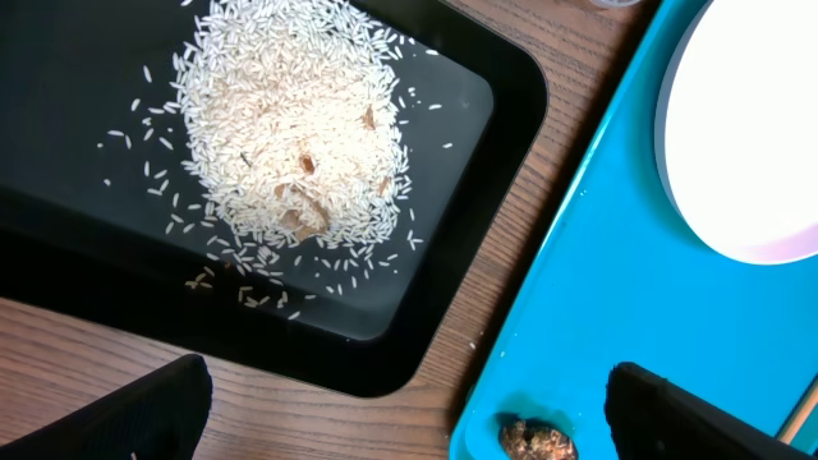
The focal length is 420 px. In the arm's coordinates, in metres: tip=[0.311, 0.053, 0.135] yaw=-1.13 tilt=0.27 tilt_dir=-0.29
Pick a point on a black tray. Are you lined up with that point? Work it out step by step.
Black tray: pixel (97, 267)
Spot straight below the gripper: (362, 228)
Gap right in the picture ≈ -0.133 m
Gap up in the picture ≈ -0.015 m
Picture right, in the arm's axes = (cos(yaw), sin(yaw)) = (cos(-1.13), sin(-1.13)) = (0.427, -0.904)
Picture up, in the arm's axes = (-sin(yaw), cos(yaw)) = (0.904, 0.427)
Move = gap right × picture right + gap up × picture up = -0.133 × (0.427, -0.904) + (-0.015) × (0.904, 0.427) = (-0.070, 0.114) m
Goal = tip + move = (0.311, 0.053) + (-0.070, 0.114) = (0.241, 0.167) m
Length of the move = √((-0.070)² + 0.114²) = 0.134 m
Lined up (within 0.02 m)? 0.134 ≥ 0.02, so no
